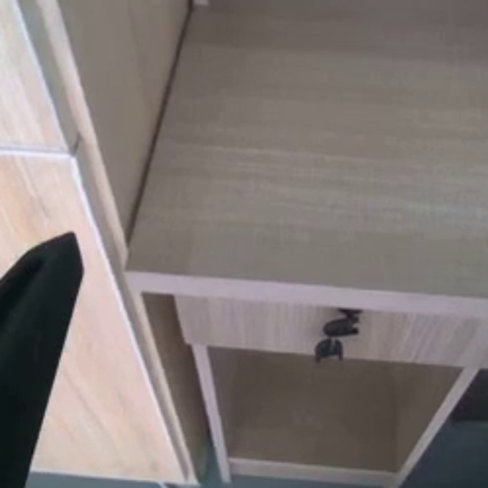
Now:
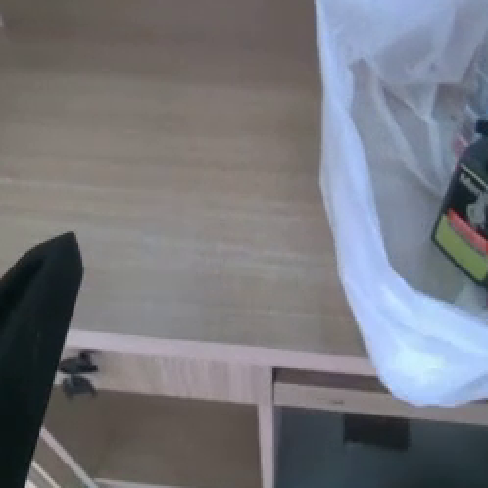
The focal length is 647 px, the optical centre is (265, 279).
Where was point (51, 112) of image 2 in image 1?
[279, 86]
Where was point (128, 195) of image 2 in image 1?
[377, 164]
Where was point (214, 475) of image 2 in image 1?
[346, 453]
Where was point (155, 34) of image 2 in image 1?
[358, 13]
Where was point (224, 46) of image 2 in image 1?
[427, 24]
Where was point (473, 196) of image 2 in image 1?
out of view
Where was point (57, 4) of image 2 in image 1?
out of view
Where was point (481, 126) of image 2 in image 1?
out of view
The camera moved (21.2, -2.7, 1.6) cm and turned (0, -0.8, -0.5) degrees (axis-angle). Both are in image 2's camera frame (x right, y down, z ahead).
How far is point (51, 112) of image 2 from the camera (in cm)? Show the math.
Match in image 1: (279, 86)
Lens distortion: small
Without the rotation = (279, 86) rotated by (0, 0.8, 0.5) degrees = (290, 86)
Disparity in x = 290 - 51 = 239 px
Pixels from centre = 290 - 265 = 25 px
Depth = (focal length * move right - pixels from centre * move ahead) / disparity = (647 * 21.2 - 25 * 1.6) / 239 = (13716.4 - 40) / 239 = 13676.4 / 239 = 57.2 cm
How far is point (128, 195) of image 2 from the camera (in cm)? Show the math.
Match in image 1: (377, 164)
Lens distortion: small
Without the rotation = (377, 164) rotated by (0, 0.8, 0.5) degrees = (387, 165)
Disparity in x = 387 - 128 = 259 px
Pixels from centre = 387 - 265 = 122 px
Depth = (focal length * move right - pixels from centre * move ahead) / disparity = (647 * 21.2 - 122 * 1.6) / 259 = (13716.4 - 195.2) / 259 = 13521.2 / 259 = 52.2 cm
